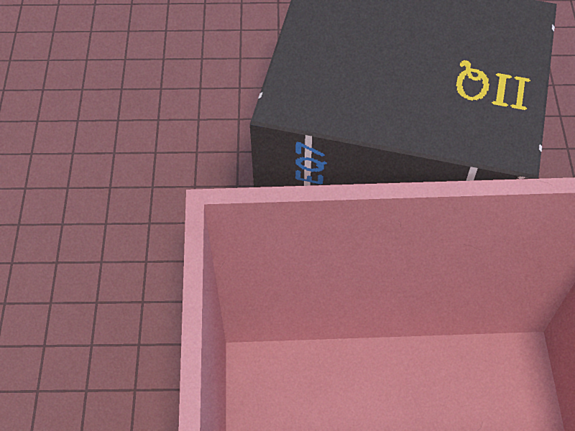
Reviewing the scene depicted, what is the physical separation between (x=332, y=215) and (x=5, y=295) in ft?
0.454

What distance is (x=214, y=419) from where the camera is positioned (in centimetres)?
22.3

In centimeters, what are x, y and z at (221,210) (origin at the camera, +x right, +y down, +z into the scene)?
(-1.7, -0.1, 21.3)

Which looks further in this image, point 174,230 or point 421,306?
point 174,230

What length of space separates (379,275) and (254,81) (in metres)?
0.130

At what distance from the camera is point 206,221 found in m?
0.217

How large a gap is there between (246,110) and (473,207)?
0.144 meters

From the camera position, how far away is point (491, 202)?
215mm

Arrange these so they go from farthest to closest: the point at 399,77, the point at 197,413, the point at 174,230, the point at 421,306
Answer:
1. the point at 174,230
2. the point at 421,306
3. the point at 399,77
4. the point at 197,413

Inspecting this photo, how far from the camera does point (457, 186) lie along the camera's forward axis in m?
0.213

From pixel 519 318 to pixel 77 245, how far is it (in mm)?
156

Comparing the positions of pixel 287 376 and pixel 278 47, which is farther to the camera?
pixel 287 376

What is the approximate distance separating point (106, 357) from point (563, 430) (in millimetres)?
150

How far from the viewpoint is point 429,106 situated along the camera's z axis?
23.7 centimetres

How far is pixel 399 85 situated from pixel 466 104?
20 mm

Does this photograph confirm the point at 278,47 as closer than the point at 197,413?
No

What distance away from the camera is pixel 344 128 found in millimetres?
233

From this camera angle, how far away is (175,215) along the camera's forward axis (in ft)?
1.030

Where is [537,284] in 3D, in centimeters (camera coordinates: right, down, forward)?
(7.5, 2.1, 25.5)

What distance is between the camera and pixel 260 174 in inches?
10.01

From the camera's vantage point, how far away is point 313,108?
23.6 cm

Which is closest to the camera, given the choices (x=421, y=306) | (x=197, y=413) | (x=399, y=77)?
(x=197, y=413)

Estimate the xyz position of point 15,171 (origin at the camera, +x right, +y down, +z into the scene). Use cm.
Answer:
(-10.4, -1.7, 32.4)
